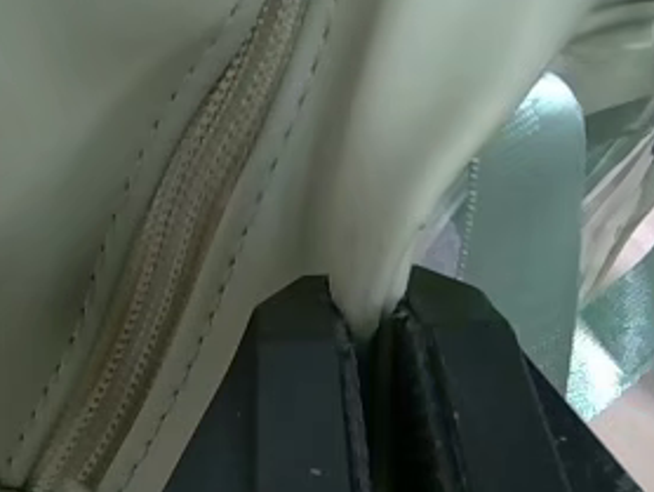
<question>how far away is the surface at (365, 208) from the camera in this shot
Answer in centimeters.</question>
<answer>9.6 cm</answer>
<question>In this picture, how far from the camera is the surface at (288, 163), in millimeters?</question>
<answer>103 mm</answer>
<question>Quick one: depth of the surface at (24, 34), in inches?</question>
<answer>4.1 in</answer>
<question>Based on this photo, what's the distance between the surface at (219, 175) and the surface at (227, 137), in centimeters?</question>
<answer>0.4 cm</answer>
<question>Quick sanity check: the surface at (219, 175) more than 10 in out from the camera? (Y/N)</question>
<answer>N</answer>
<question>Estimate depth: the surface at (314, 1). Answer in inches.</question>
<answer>4.1 in</answer>
